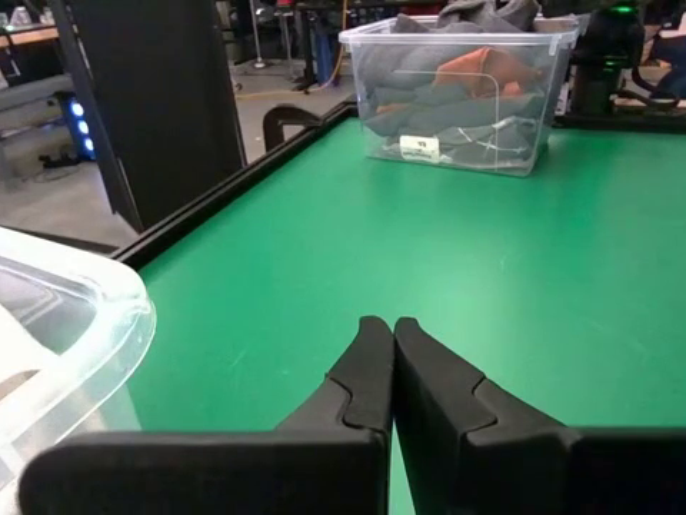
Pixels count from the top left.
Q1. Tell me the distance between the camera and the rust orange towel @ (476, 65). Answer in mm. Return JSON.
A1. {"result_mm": 506}

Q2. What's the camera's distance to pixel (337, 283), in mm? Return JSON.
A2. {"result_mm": 370}

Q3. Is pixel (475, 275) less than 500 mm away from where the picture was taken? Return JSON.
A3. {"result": true}

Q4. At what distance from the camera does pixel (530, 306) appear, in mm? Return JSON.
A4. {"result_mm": 329}

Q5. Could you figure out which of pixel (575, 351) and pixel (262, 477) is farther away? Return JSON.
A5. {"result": "pixel (575, 351)"}

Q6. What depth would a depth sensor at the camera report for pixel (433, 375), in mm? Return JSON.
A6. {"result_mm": 74}

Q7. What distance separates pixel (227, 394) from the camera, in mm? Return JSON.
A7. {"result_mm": 285}

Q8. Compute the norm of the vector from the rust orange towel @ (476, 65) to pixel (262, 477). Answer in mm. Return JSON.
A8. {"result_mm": 545}

